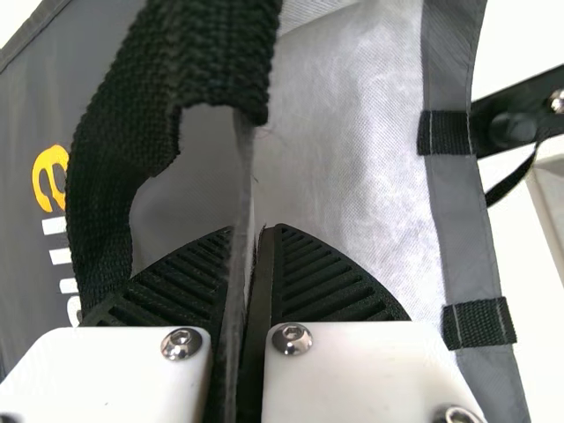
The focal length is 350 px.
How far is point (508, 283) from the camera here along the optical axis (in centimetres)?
40.5

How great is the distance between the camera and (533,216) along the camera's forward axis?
0.37m

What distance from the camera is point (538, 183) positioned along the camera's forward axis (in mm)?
351

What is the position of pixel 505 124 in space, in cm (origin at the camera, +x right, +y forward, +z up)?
(14.0, 21.6, 5.4)

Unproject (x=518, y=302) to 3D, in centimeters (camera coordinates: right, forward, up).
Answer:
(28.0, 40.6, -10.9)

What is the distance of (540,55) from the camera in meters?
0.32

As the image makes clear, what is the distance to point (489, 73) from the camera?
0.35 meters

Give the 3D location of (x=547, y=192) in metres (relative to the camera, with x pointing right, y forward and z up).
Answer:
(0.269, 0.347, 0.019)

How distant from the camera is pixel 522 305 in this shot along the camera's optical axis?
0.40 metres

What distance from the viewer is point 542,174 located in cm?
34.5

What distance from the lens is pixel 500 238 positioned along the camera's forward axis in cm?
39.4

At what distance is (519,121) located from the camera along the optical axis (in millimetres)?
211
